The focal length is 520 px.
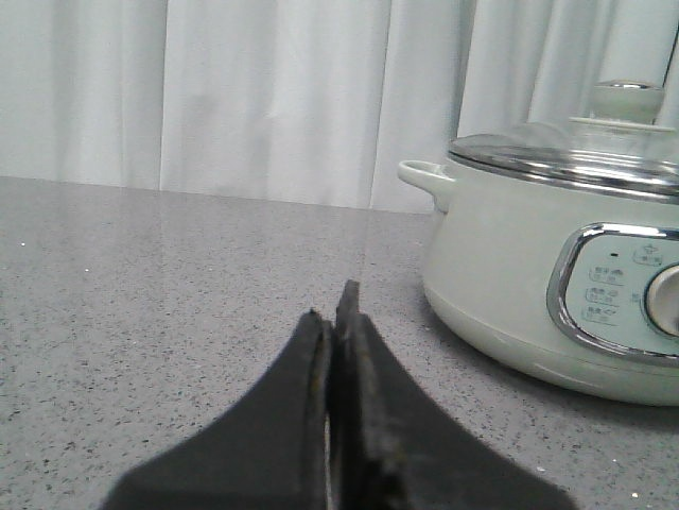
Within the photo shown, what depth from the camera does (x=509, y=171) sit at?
316 mm

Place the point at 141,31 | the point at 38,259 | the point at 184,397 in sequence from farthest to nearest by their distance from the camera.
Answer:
the point at 141,31 → the point at 38,259 → the point at 184,397

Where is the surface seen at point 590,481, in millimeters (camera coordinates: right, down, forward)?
(120, 120, 252)

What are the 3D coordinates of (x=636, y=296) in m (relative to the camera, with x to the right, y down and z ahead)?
(0.157, 0.035, 0.279)

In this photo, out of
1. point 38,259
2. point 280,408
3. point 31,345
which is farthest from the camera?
point 38,259

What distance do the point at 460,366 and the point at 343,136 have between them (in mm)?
485

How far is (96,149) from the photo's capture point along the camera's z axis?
768 mm

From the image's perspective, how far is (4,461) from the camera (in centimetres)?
23.2

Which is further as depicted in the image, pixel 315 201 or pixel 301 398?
pixel 315 201

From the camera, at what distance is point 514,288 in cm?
31.7

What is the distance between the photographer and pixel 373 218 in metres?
0.738

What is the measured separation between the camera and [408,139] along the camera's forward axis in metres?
0.766

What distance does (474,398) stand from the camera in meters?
0.312

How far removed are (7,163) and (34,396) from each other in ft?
2.026

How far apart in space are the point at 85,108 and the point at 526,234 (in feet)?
2.197

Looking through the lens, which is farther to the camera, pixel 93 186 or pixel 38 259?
pixel 93 186

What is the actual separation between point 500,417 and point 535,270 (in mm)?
86

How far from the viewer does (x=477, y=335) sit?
0.343 metres

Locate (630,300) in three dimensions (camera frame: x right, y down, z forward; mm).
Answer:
(155, 37, 281)

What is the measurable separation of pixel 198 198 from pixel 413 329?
1.549 ft

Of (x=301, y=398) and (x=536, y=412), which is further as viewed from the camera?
(x=536, y=412)

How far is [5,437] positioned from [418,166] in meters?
0.319

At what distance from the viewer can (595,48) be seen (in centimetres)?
75.0
